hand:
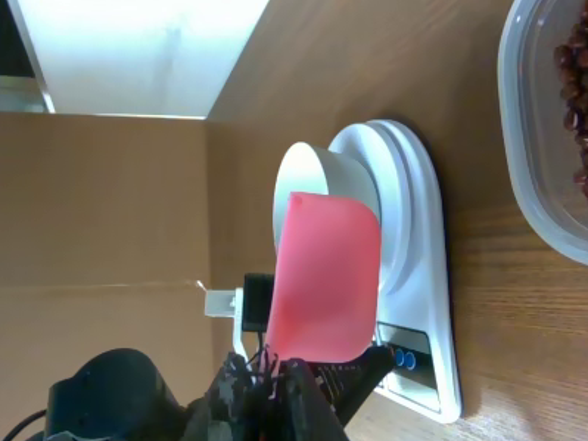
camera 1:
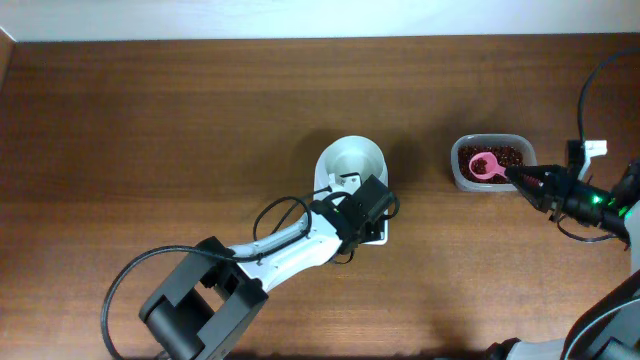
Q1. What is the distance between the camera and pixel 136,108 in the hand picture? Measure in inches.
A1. Roughly 43.9 in

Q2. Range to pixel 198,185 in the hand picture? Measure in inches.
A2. Roughly 46.5 in

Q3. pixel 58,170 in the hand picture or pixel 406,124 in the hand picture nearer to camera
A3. Pixel 406,124 in the hand picture

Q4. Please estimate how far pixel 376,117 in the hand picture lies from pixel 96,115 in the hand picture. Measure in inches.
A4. Roughly 35.9 in

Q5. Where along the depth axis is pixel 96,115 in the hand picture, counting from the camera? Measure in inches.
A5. Roughly 44.6 in

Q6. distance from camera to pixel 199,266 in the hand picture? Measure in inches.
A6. Roughly 45.3 in

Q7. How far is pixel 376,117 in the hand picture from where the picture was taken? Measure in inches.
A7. Roughly 16.9 in

